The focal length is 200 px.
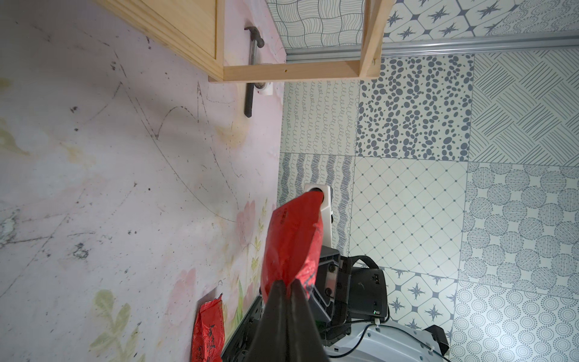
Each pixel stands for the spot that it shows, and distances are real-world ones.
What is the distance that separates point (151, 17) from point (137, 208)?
0.162 meters

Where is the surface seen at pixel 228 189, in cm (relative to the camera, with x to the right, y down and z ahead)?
(-10.5, 2.3, 37.2)

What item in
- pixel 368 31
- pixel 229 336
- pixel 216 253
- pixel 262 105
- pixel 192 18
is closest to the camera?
pixel 368 31

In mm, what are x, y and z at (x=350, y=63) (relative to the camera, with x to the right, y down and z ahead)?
(78, -128, 247)

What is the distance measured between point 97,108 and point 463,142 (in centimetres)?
85.8

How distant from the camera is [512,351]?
2.033 ft

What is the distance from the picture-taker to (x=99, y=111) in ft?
0.529

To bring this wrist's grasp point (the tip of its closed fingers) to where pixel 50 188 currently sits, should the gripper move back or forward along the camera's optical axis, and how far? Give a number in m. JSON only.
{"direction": "forward", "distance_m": 0.041}

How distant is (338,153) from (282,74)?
1.680ft

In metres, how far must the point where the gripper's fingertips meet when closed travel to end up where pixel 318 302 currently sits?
0.118

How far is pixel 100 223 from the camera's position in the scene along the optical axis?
16.8 centimetres

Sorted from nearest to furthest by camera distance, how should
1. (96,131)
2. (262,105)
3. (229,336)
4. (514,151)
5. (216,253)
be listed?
1. (96,131)
2. (216,253)
3. (229,336)
4. (262,105)
5. (514,151)

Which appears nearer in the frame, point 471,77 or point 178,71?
point 178,71

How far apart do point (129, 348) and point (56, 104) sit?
21.6cm

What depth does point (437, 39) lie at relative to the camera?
634 mm

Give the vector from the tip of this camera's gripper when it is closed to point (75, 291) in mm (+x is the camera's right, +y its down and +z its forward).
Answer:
(-160, 32, 59)

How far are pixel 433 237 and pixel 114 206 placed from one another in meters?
0.815

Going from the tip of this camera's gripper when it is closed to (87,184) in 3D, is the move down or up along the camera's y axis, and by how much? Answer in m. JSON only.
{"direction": "up", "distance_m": 0.045}

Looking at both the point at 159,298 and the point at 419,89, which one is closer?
the point at 159,298

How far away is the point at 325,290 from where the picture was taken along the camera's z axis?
21.3 centimetres

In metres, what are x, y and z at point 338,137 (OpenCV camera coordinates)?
(0.193, -0.133, 0.738)

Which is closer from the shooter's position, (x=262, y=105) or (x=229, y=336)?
(x=229, y=336)

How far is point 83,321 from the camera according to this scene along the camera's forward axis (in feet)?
0.527

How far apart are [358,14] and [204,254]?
0.667m

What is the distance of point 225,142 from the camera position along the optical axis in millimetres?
349

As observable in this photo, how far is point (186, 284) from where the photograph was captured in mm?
278

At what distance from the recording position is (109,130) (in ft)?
0.556
